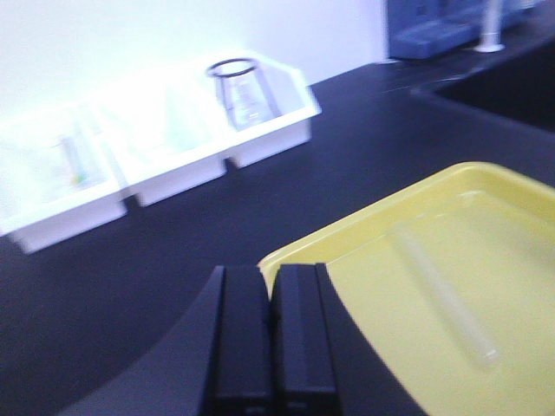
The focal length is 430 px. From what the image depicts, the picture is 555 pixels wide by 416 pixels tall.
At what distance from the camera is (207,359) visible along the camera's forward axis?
76mm

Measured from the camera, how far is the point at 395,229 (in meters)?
0.494

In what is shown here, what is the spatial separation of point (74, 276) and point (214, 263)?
0.574 feet

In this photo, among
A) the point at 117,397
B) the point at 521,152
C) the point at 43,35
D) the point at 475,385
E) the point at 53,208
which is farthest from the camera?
the point at 43,35

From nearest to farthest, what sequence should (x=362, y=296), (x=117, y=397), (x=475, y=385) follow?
(x=117, y=397), (x=475, y=385), (x=362, y=296)

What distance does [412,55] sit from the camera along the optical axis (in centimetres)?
91.9

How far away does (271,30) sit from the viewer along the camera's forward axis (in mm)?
835

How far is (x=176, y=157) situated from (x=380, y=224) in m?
0.292

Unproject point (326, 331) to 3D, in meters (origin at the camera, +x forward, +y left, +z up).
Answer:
(0.088, -0.012, -0.029)

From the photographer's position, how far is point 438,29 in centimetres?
94.8

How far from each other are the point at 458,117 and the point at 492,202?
0.235 m

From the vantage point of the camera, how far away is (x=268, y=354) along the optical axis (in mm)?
85

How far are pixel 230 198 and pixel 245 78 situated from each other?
21.4 centimetres

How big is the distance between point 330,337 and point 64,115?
72.2cm

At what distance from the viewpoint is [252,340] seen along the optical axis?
0.088 metres

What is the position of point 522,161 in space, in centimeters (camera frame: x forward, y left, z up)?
(57.3, -33.5, 3.9)

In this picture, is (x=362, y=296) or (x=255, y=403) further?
(x=362, y=296)

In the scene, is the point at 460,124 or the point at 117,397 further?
the point at 460,124

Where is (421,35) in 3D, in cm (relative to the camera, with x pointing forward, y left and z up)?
(93.0, -32.6, 33.7)

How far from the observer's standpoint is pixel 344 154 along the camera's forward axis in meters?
0.662

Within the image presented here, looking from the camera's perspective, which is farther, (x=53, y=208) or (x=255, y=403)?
(x=53, y=208)

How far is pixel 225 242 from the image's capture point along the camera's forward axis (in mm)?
531

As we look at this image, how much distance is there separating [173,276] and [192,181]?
18.7cm
